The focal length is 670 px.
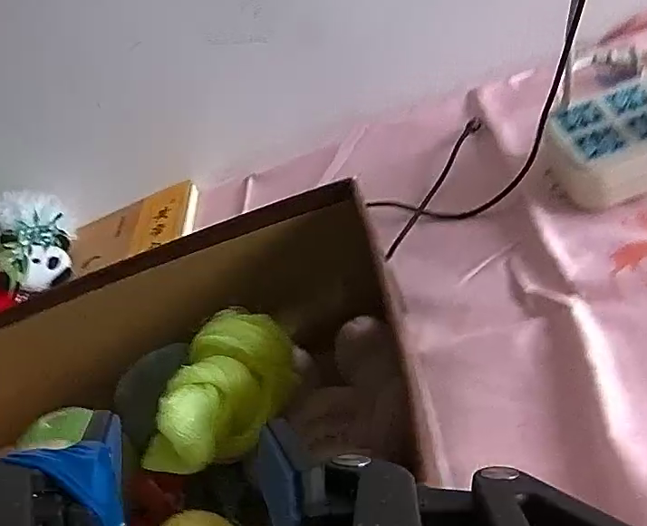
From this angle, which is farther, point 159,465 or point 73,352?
point 73,352

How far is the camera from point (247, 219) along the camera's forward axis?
0.366 m

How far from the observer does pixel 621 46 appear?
0.555 meters

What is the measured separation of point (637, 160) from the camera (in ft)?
1.327

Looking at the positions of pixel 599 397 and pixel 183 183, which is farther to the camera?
pixel 183 183

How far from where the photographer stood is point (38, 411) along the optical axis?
1.400 ft

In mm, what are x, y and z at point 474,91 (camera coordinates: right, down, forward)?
(142, -156, 602)

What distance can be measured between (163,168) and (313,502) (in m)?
0.580

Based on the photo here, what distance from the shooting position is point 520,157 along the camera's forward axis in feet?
1.630

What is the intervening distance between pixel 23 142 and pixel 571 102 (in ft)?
1.657

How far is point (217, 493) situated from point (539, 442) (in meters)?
0.161

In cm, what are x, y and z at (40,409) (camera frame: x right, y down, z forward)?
(-19.0, 10.1, 42.5)

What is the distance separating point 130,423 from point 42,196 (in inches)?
13.44

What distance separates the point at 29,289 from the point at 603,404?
49.6cm

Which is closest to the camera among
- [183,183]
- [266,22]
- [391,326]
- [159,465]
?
[391,326]

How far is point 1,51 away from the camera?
0.557 metres

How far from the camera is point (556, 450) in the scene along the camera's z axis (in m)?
0.306

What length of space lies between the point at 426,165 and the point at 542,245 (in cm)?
15.9

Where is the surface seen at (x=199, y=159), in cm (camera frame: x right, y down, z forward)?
(-11.8, -10.0, 63.9)

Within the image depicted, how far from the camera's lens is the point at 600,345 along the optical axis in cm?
34.0

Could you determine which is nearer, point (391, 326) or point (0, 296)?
point (391, 326)

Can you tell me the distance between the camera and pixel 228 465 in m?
0.331

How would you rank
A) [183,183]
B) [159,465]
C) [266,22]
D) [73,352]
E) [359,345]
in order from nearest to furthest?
[159,465] < [359,345] < [73,352] < [266,22] < [183,183]
